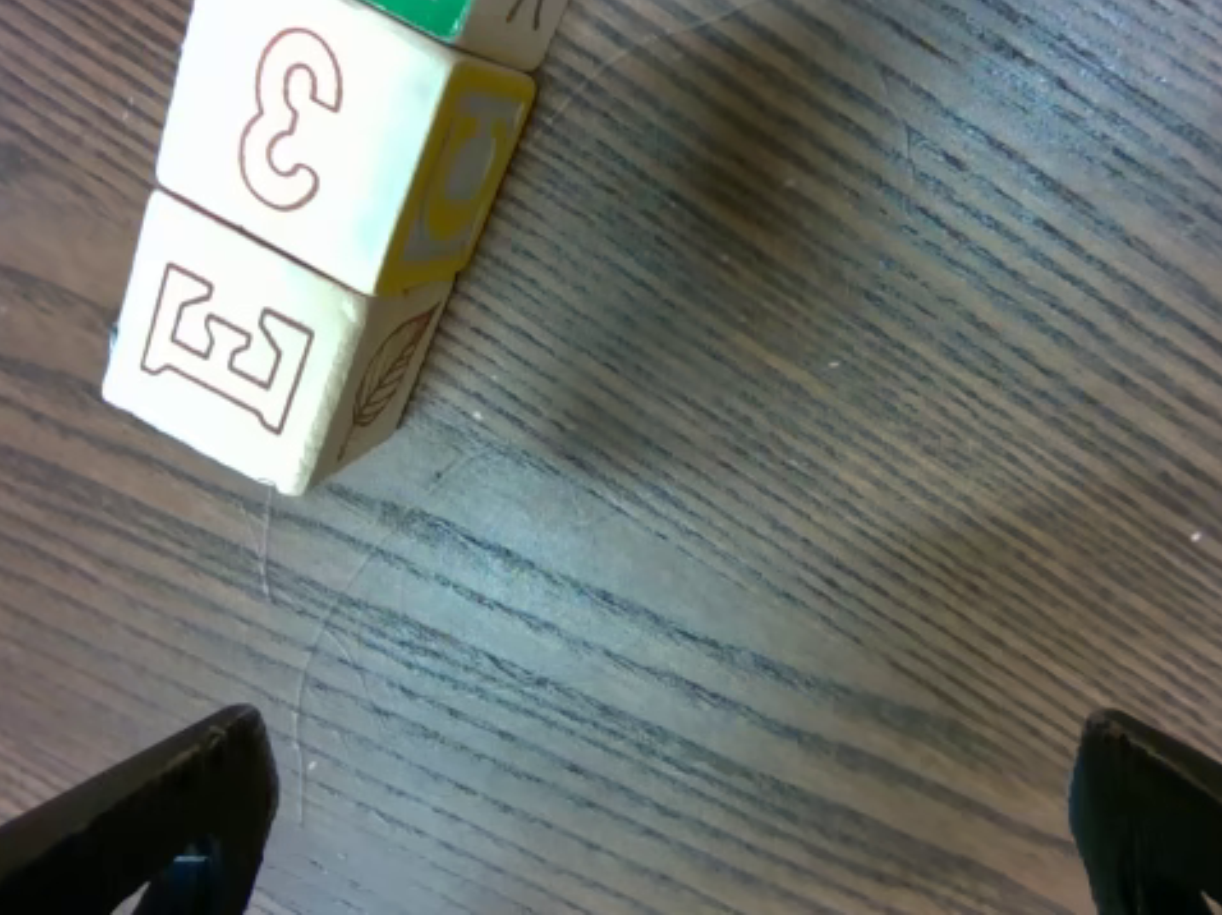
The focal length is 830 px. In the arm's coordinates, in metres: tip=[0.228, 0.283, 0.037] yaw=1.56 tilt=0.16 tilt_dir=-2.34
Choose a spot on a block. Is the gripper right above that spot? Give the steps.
Block: pixel (262, 364)
Where the gripper would land: (700, 578)
Error right in the picture ≈ -0.053 m
Error up in the picture ≈ 0.041 m
Picture right, in the arm's axes = (cos(yaw), sin(yaw)) = (cos(1.56), sin(1.56)) = (0.011, 1.000)
Picture up, in the arm's axes = (-sin(yaw), cos(yaw)) = (-1.000, 0.011)
Move = error right × picture right + error up × picture up = -0.053 × (0.011, 1.000) + 0.041 × (-1.000, 0.011) = (-0.042, -0.053) m
Target = tip + move = (0.228, 0.283) + (-0.042, -0.053) = (0.186, 0.230) m
Length of the move = √((-0.042)² + (-0.053)²) = 0.068 m
Lined up (within 0.02 m)? 0.068 ≥ 0.02, so no
